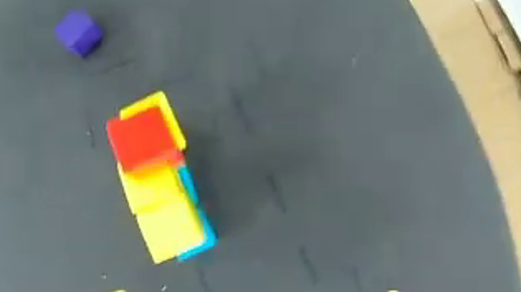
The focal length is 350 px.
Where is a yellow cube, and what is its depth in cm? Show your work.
Pixel: (172, 228)
Endpoints: (160, 205), (182, 251)
Span in pixels = √((182 − 160)² + (251 − 205)²) = 51 px
Real span ≈ 2.9 cm
Depth = focal length × real span / span in pixels = 350 × 2.9 / 51 = 19.9 cm
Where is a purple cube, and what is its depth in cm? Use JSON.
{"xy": [78, 30], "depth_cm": 26.1}
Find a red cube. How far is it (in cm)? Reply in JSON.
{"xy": [139, 137], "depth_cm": 16.6}
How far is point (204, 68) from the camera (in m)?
0.297
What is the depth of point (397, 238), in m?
0.291
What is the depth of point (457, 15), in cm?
119.9
